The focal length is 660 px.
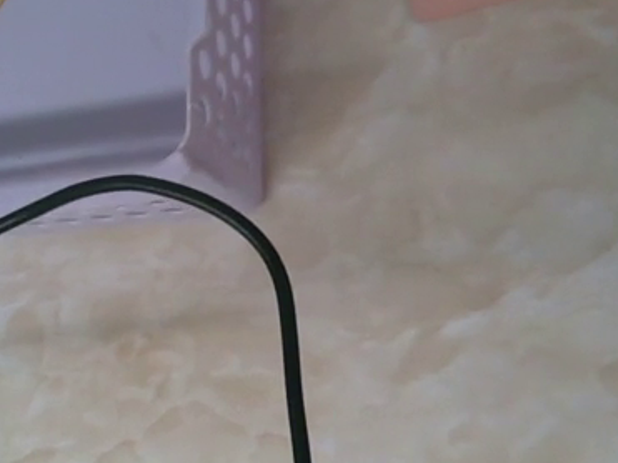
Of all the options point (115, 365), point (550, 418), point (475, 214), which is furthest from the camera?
point (115, 365)

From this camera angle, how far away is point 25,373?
0.274 m

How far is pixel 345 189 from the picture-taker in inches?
10.06

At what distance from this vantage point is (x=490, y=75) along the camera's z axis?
0.251m

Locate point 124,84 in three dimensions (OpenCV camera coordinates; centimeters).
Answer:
(-7.9, -6.3, 28.8)

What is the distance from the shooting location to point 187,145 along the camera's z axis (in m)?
0.182

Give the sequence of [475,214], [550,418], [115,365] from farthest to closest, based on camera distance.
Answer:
[115,365] > [475,214] > [550,418]

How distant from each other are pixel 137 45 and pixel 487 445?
0.216 metres

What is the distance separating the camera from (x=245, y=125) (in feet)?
0.795

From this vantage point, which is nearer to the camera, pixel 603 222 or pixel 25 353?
pixel 603 222

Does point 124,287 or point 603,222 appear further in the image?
point 124,287

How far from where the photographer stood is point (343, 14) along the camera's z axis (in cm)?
27.1

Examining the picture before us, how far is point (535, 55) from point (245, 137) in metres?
0.111

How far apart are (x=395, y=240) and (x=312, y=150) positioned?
0.049 meters

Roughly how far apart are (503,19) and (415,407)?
149 mm

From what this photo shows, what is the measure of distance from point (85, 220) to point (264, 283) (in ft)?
0.276

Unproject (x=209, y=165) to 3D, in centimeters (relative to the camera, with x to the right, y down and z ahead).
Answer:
(-3.0, -1.9, 19.9)

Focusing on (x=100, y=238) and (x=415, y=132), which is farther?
(x=100, y=238)

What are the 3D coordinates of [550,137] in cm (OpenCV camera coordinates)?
(8.7, -3.4, 24.1)

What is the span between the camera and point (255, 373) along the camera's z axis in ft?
0.815

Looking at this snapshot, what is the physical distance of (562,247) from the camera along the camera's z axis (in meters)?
0.231

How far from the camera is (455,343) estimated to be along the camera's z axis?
9.18 inches

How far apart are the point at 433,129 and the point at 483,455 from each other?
121 mm
